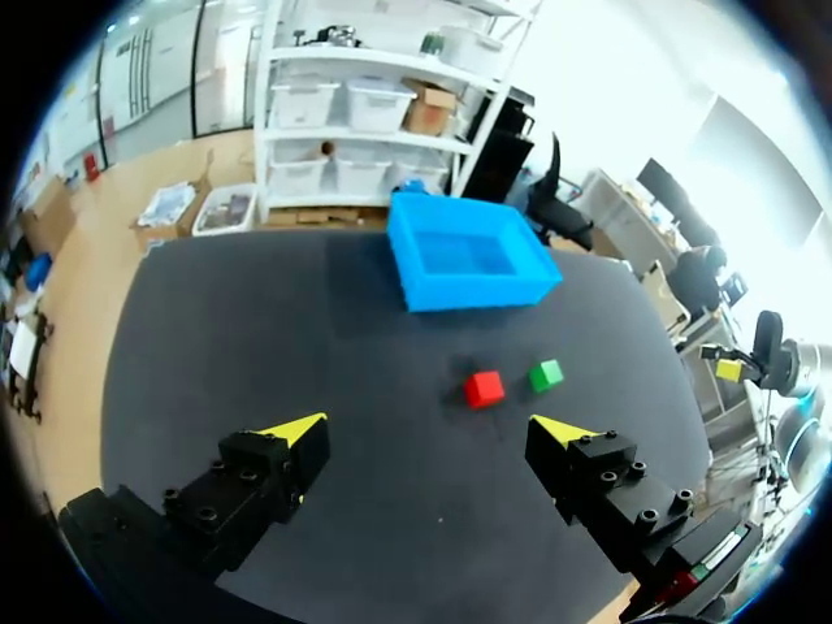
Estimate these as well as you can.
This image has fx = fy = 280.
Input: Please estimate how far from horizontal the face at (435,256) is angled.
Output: 2°
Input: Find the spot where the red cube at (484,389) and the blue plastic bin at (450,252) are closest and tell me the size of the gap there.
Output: 0.096 meters
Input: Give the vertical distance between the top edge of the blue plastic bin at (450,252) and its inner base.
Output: 0.068 meters
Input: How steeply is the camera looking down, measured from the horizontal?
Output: 52°
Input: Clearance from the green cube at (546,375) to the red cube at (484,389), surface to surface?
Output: 0.066 meters
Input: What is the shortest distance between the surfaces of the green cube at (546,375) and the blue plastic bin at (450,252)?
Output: 0.098 meters
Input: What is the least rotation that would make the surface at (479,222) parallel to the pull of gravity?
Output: 4°
